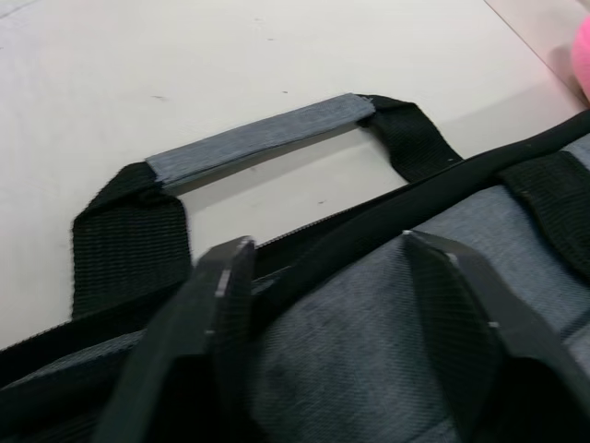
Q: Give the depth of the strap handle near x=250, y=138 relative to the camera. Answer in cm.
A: 13.8 centimetres
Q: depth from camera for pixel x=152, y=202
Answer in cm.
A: 12.0 centimetres
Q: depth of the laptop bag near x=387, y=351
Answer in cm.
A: 8.4 centimetres
